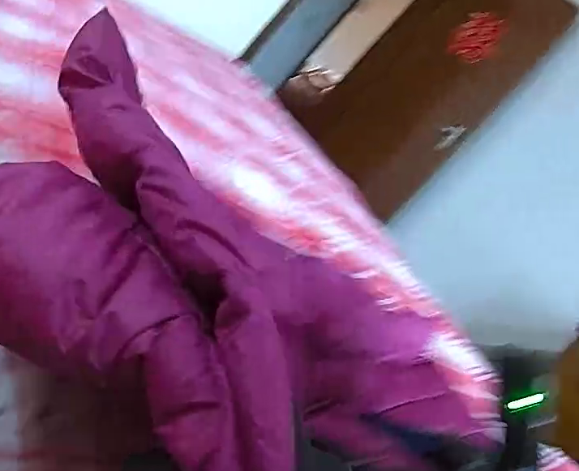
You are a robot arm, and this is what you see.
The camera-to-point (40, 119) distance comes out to thirty-seven centimetres.
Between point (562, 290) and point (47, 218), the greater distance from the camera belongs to point (562, 290).
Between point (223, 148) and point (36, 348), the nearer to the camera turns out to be point (36, 348).
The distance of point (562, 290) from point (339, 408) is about one hundred ninety-seven centimetres.
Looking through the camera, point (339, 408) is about thirty-two centimetres away.
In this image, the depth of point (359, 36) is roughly four hundred forty-four centimetres.
